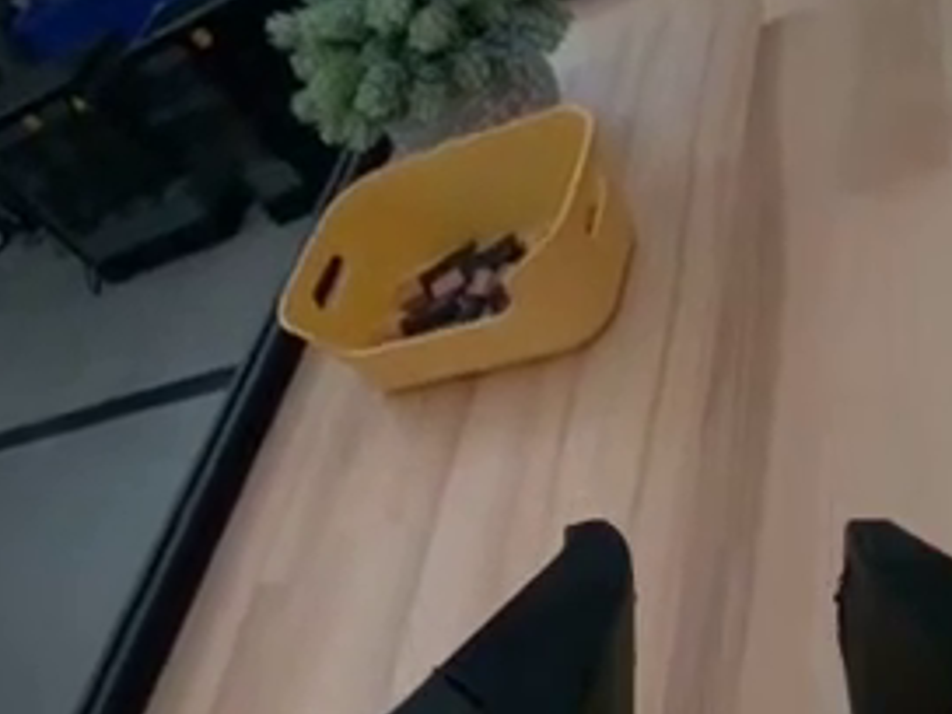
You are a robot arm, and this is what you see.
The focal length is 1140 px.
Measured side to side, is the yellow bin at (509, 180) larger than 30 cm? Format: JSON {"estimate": false}
